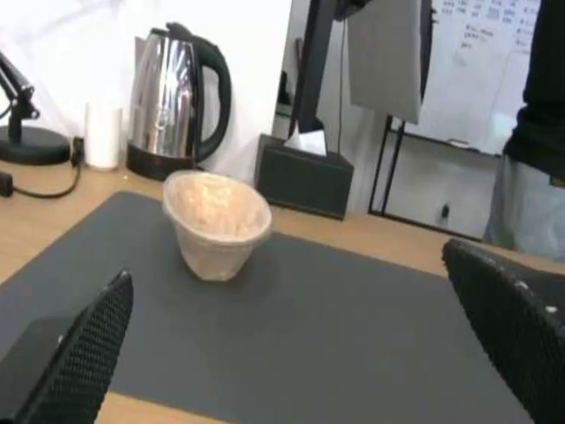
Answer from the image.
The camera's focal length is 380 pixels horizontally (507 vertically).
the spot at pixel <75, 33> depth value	83 cm
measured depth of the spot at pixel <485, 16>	264 cm
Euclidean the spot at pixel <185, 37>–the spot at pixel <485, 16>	254 cm
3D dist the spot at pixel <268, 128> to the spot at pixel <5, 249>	59 cm
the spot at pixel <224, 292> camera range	46 cm
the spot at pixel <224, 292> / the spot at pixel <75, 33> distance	67 cm
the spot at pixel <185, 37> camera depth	74 cm
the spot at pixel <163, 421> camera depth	27 cm
